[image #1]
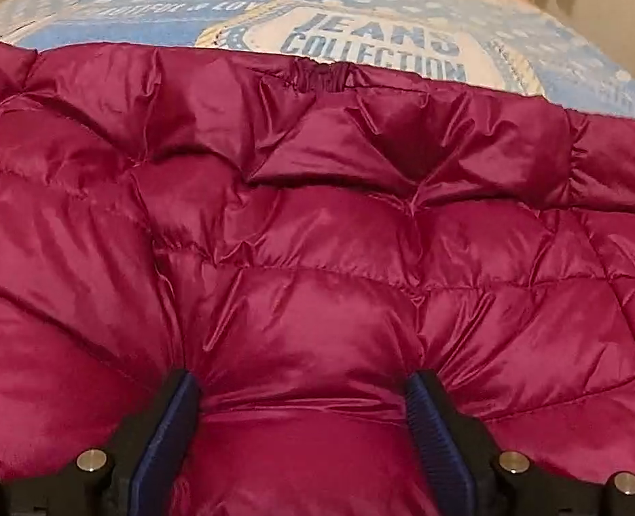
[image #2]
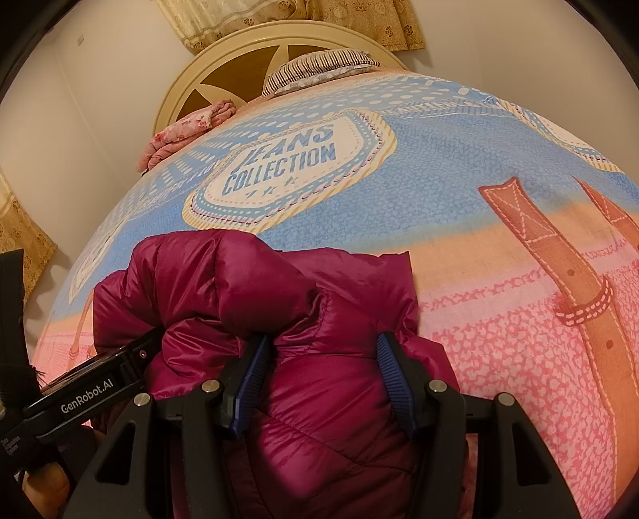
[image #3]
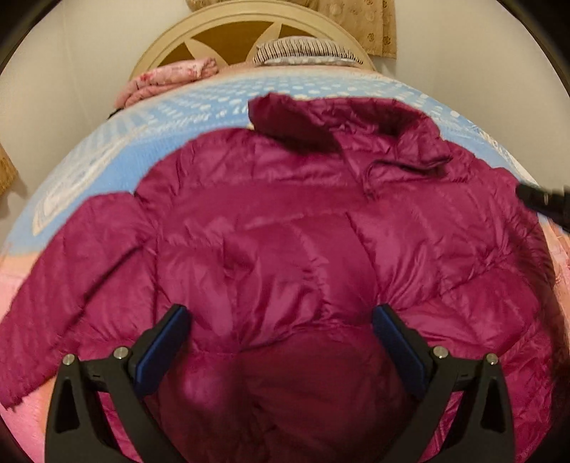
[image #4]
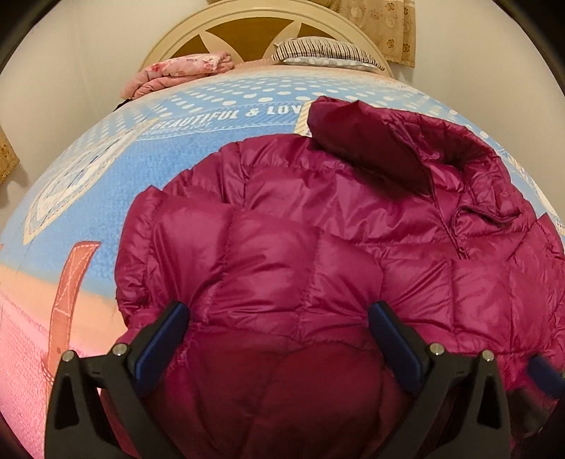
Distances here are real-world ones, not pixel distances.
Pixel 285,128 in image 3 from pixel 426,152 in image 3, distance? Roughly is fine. 13 cm.
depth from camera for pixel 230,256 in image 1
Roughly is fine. 13 cm.
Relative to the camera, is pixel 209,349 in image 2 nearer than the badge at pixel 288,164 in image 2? Yes.
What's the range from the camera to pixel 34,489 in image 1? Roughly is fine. 6 cm.
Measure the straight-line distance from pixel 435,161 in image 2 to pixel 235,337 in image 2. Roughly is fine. 24 cm.
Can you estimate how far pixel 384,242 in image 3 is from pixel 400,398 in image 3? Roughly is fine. 8 cm.
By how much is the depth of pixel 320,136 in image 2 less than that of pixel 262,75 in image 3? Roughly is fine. 30 cm.
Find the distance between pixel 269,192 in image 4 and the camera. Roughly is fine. 12 cm.
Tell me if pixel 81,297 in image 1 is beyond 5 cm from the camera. Yes.
